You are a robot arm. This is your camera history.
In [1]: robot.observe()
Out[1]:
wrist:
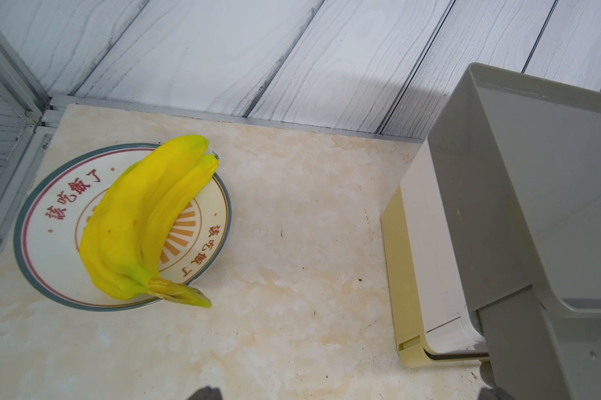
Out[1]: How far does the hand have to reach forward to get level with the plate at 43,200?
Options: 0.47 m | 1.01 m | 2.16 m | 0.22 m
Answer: 0.22 m
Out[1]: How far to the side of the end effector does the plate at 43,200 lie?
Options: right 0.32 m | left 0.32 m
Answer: left 0.32 m
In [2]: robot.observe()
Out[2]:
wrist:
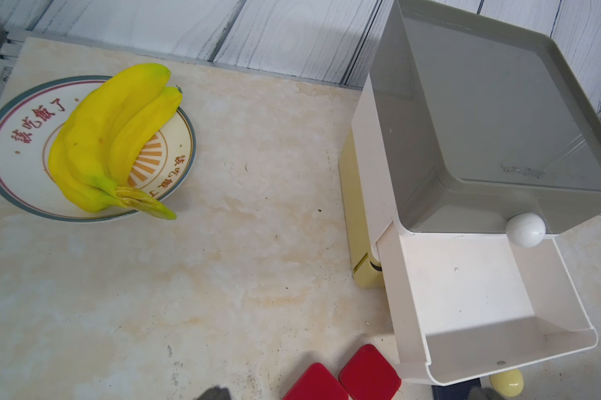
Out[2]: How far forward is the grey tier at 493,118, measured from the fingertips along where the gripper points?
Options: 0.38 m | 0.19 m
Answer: 0.19 m
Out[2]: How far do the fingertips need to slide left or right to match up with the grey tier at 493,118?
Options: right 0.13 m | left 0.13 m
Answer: right 0.13 m
